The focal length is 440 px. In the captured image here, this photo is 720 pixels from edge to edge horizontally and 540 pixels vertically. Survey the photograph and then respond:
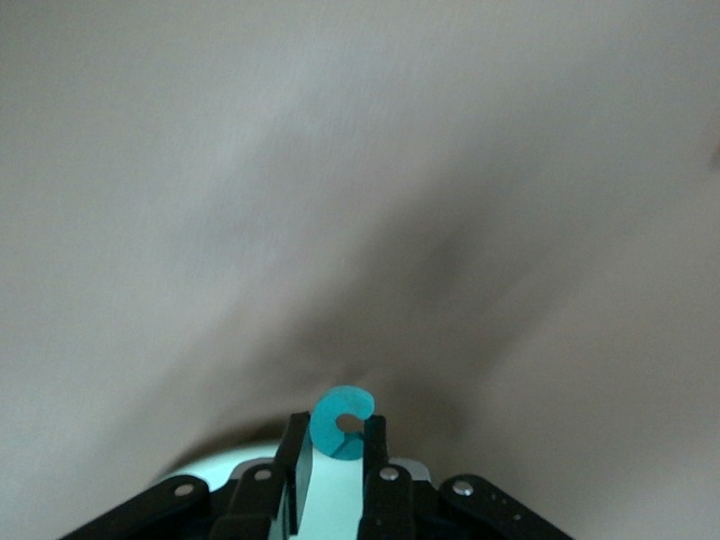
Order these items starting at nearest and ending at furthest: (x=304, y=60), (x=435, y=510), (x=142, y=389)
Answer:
(x=435, y=510), (x=304, y=60), (x=142, y=389)

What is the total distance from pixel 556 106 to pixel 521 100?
1.6 cm

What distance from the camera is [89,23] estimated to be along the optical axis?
17.1 centimetres

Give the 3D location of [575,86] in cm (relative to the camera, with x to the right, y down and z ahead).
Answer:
(9.2, -8.2, 18.7)

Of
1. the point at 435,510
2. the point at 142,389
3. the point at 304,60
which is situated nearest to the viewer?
the point at 435,510

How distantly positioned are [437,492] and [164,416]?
148 mm

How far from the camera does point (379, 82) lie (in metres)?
0.182

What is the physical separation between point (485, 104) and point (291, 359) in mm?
144

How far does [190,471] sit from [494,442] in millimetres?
147

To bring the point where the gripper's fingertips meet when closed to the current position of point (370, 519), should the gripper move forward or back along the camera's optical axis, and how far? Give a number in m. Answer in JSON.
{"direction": "back", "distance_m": 0.073}

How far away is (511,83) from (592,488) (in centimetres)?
21.1

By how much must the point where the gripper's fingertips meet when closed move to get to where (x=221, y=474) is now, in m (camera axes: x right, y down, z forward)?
(-0.053, 0.027, 0.029)

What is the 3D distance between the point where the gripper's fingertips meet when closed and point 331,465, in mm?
48

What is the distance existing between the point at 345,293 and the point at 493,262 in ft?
0.228

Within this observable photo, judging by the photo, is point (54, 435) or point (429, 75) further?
point (54, 435)

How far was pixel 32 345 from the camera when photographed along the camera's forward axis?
0.197m

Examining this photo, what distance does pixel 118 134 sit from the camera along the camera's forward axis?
0.180 meters

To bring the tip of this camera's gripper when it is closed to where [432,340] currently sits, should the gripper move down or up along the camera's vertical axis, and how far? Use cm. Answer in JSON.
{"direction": "up", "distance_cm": 3.1}

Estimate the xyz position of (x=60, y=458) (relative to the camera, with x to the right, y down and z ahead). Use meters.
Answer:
(-0.147, 0.089, 0.209)

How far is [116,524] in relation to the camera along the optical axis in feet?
0.315

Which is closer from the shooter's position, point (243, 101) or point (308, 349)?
point (243, 101)

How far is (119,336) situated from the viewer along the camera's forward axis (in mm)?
198

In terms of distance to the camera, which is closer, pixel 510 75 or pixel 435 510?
pixel 435 510

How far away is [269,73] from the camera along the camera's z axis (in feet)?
0.586

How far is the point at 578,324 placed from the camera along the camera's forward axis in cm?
21.1

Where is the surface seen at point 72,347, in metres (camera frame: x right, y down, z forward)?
(-0.133, 0.033, 0.198)

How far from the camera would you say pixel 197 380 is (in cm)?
20.5
